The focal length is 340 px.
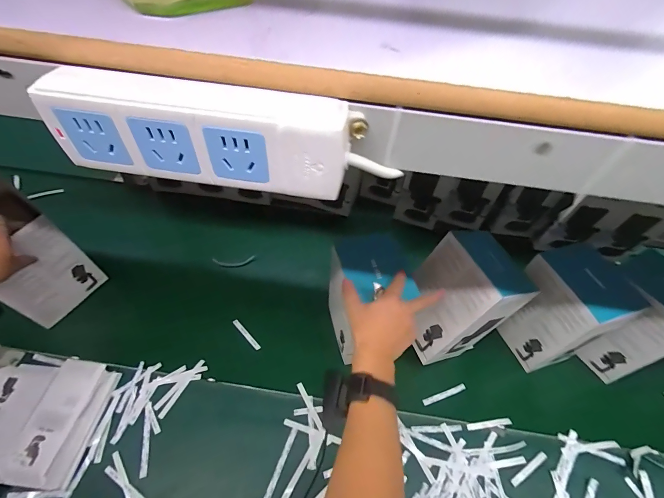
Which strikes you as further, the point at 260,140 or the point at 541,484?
the point at 541,484

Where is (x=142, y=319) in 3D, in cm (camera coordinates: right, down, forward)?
(-46.5, 17.4, 82.7)

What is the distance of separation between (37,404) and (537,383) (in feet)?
3.48

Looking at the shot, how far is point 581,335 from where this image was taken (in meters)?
0.57

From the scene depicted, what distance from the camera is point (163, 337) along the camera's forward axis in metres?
0.83

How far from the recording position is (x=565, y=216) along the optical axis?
81.6 cm

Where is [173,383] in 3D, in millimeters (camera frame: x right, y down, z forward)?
(-306, 259, 650)

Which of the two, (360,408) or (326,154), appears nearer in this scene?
(326,154)

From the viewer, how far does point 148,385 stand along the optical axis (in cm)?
64.5

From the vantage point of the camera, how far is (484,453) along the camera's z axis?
604 millimetres

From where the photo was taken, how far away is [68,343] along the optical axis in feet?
2.41

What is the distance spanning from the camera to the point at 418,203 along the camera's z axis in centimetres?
90.6

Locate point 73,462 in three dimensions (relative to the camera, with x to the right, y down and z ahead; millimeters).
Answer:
(-426, 351, 555)

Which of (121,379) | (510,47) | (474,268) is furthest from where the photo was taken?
(121,379)

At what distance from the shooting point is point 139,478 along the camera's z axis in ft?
1.82

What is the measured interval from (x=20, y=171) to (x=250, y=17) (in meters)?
1.13

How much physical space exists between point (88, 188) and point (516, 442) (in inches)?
48.28

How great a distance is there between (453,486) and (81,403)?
66.4 cm

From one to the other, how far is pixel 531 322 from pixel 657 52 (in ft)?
1.80

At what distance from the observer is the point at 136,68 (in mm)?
189

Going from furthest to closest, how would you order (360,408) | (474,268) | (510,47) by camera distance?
(474,268) → (360,408) → (510,47)

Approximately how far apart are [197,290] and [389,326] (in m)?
0.61

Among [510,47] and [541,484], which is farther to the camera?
[541,484]
